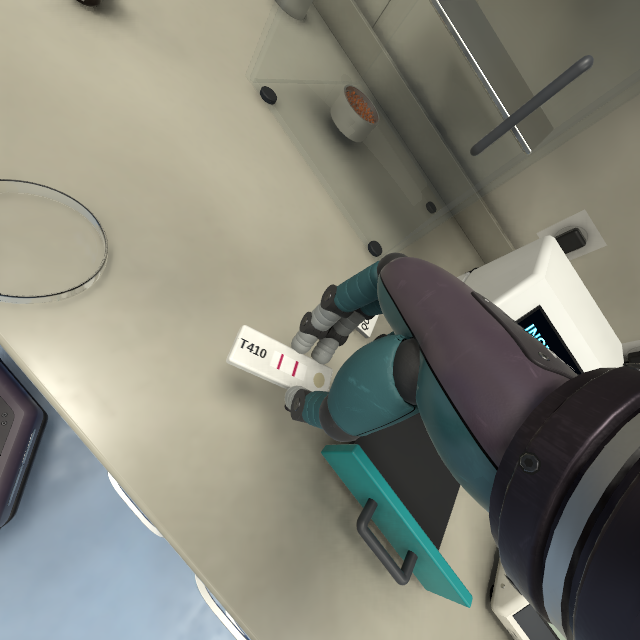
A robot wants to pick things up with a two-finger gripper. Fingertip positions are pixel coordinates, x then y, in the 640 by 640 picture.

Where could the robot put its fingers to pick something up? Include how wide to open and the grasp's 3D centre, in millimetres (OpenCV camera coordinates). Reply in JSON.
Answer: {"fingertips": [[357, 580], [399, 495]], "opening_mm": 78, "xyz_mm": [52, 184, 260]}

